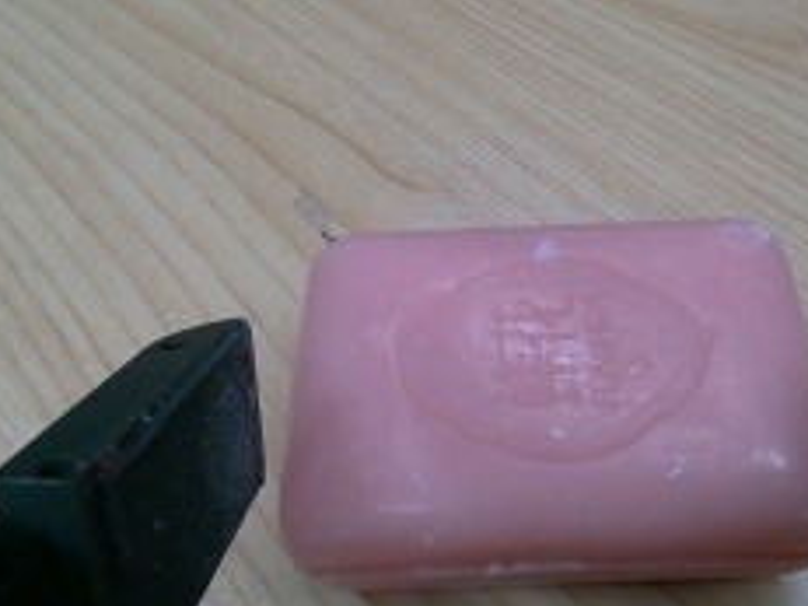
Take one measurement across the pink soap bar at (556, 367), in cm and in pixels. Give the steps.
Actual size ≈ 5.1 cm
Edges: (551, 230), (564, 580)
Size in the image = sqrt((564 - 551)^2 + (580 - 230)^2) = 350 px
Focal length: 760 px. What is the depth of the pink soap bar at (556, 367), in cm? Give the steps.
Depth = focal length * actual size / size in the image = 760 * 5.1 / 350 = 11.1 cm
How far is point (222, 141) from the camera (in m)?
0.17
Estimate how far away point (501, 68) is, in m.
0.18
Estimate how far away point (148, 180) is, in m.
0.16
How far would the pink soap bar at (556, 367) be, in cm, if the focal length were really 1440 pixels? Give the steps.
Depth = focal length * actual size / size in the image = 1440 * 5.1 / 350 = 21.0 cm
